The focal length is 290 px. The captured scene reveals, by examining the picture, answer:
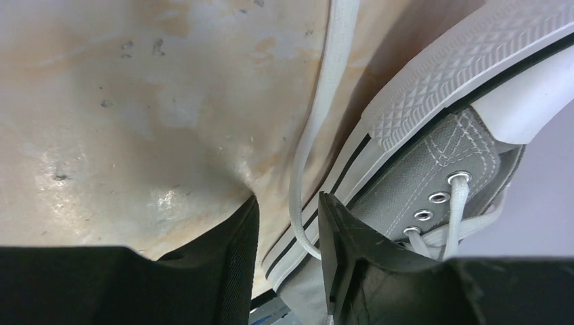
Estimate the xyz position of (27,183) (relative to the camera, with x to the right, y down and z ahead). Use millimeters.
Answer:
(-68, 5, 75)

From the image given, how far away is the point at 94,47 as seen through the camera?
0.204 ft

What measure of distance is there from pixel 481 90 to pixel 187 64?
0.098 meters

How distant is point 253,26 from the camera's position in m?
0.081

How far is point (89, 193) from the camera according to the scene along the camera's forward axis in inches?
3.47

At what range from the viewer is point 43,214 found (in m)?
0.084

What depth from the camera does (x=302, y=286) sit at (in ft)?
0.685

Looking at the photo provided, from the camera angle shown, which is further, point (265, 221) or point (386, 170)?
point (265, 221)

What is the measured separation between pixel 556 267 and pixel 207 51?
8.1cm

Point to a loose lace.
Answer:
(318, 101)

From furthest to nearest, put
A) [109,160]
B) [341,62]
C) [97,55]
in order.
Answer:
[341,62] → [109,160] → [97,55]

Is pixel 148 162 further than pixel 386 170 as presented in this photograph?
No

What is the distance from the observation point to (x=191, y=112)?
89 millimetres

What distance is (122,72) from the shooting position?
69mm

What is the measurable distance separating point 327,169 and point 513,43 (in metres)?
0.105

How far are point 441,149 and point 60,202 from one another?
0.133 meters

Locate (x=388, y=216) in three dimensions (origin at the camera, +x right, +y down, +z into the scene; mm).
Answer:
(48, 27, 146)

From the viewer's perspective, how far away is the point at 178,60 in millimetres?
75
